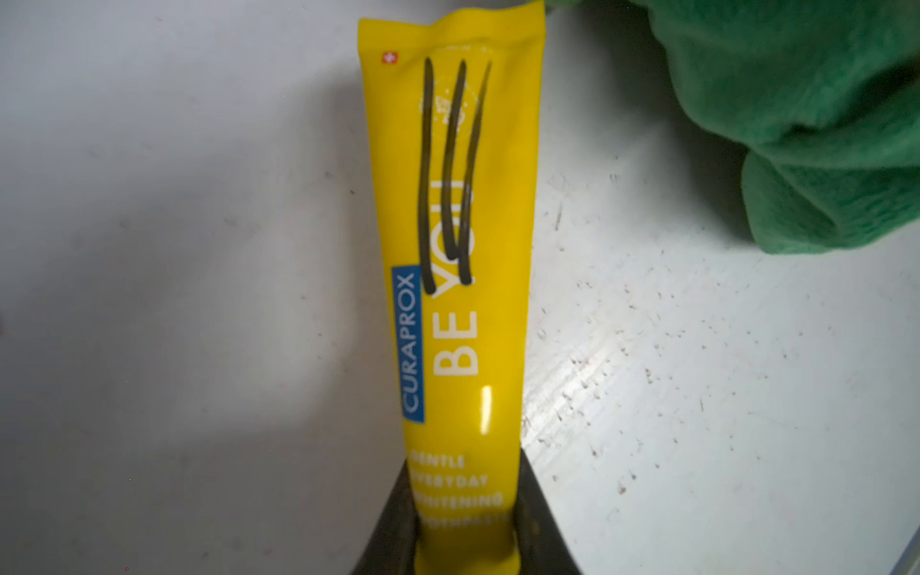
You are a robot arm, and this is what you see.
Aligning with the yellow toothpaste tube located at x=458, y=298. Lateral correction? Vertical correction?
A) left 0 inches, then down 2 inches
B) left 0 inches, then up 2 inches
B) left 0 inches, then up 2 inches
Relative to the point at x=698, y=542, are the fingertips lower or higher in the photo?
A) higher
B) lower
A) higher
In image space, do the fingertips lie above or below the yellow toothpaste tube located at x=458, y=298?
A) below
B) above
A) below
